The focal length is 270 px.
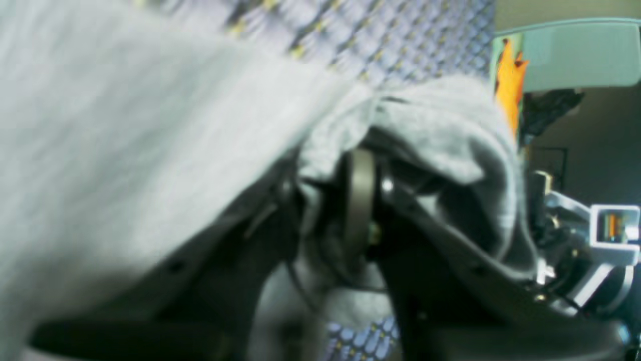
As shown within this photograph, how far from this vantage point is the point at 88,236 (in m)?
0.091

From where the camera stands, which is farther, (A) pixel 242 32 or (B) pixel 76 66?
(A) pixel 242 32

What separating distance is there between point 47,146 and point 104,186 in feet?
0.062

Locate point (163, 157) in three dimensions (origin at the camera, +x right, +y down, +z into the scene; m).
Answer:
(-0.063, -0.010, 0.106)

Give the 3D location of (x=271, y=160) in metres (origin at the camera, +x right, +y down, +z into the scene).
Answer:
(-0.029, -0.012, 0.146)

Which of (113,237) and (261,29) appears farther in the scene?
(261,29)

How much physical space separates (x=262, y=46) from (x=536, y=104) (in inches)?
71.27

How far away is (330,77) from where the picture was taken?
0.582ft

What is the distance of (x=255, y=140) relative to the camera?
0.138 metres

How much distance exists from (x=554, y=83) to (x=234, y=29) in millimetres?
1564

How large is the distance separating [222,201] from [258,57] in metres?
0.072

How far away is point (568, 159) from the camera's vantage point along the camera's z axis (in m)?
2.425

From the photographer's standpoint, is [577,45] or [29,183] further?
[577,45]

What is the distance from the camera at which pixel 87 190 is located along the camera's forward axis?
8.9 cm

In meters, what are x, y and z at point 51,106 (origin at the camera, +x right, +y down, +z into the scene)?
(-0.082, -0.023, 0.080)

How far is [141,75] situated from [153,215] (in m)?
0.052

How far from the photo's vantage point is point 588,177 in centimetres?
236.6

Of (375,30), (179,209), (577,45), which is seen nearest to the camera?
(179,209)

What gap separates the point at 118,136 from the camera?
0.309ft

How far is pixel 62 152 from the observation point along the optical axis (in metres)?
0.084

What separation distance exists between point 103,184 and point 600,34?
5.391 feet

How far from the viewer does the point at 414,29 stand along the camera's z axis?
0.269m

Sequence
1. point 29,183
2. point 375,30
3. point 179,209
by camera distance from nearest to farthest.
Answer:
1. point 29,183
2. point 179,209
3. point 375,30
